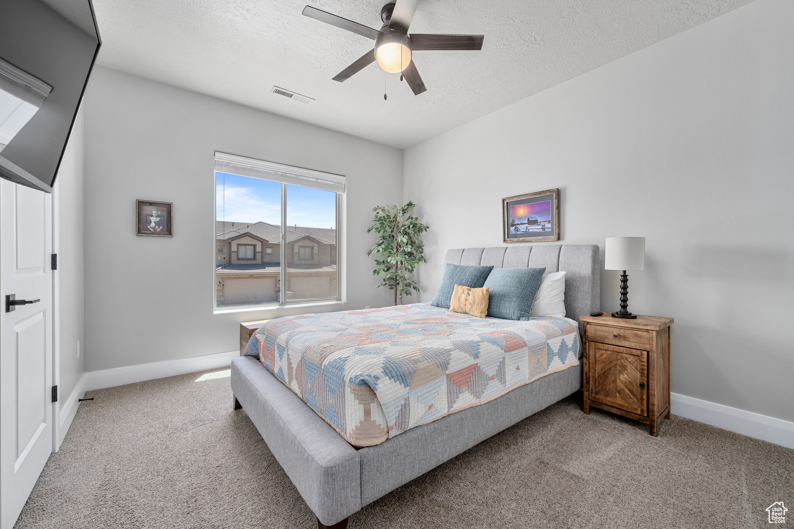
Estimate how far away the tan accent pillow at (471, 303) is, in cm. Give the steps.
Endpoints: (451, 297), (488, 303)
Physical size ≈ 32.9 cm
Size in pixels = √((488 − 451)² + (303 − 297)²) = 37 px
Focal length ≈ 320 px
Distance = focal length × physical size ÷ size in pixels = 320 × 32.9 ÷ 37 = 284.5 cm
